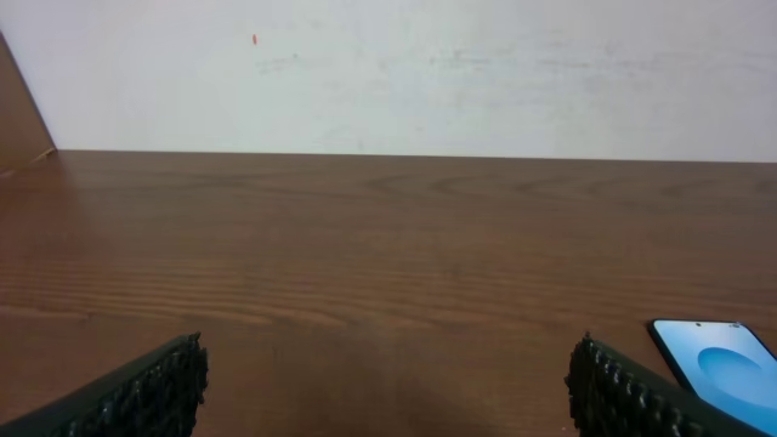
Compute the distance along the gripper's forward axis from the finger tips to the phone. Tell me briefly.
Answer:
Something like 14.0 cm.
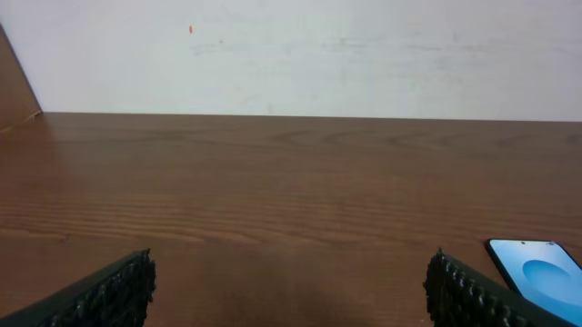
Compute the distance along the gripper's forward axis from the finger tips to the phone. Tell me briefly.
Answer:
Something like 14.0 cm.
